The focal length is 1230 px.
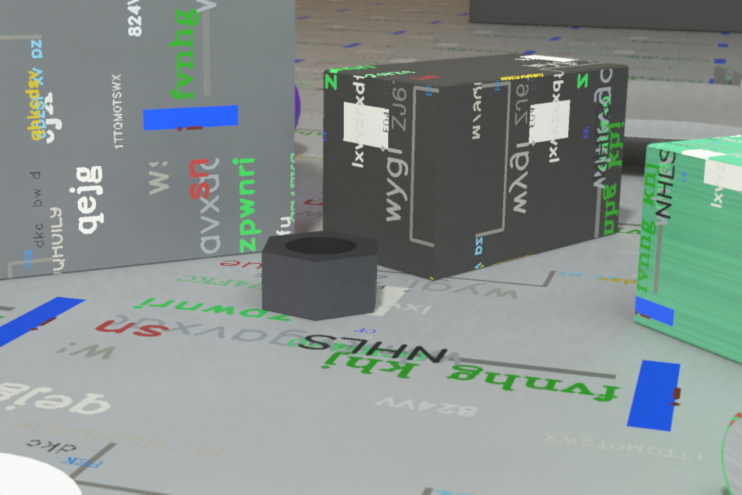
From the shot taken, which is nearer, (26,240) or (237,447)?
(237,447)

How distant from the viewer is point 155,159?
465mm

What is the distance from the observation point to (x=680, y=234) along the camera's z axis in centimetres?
38.9

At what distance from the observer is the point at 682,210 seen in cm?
38.7

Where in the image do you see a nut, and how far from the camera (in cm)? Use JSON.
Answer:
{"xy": [319, 274], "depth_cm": 40.6}

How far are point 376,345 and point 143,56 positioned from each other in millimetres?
149

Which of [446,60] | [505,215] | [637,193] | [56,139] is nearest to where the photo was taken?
[56,139]

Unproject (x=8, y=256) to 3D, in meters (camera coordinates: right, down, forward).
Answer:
(-0.132, 0.003, 0.449)

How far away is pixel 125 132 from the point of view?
458 millimetres

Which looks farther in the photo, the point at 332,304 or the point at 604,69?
the point at 604,69

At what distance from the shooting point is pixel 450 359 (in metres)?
0.38

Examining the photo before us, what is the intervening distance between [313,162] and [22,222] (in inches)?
10.26

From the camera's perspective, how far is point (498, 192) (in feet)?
1.56

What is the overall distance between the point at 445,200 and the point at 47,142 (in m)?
0.15

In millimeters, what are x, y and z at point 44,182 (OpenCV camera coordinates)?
(-119, -24, 448)

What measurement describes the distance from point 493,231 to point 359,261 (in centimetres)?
8.4

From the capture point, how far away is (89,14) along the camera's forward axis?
1.449ft

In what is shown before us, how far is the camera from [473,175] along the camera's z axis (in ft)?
1.52
